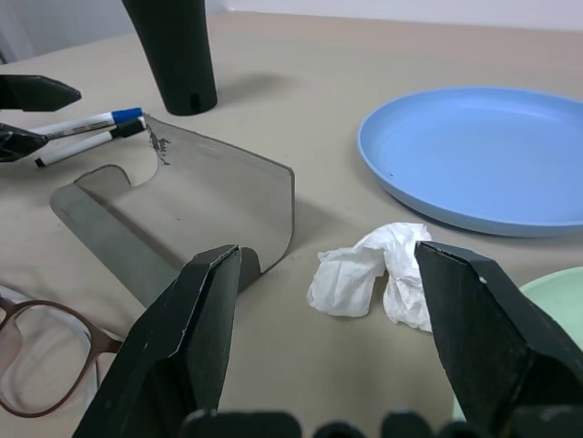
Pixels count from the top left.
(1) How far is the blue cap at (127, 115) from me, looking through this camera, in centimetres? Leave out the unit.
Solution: 33.6
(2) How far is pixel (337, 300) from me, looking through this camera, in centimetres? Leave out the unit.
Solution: 14.5
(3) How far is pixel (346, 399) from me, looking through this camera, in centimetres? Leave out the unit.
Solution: 12.4
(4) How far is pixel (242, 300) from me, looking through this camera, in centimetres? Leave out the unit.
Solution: 16.4
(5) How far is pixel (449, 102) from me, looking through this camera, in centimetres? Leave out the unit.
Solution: 28.7
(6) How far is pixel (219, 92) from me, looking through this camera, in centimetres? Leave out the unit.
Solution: 37.6
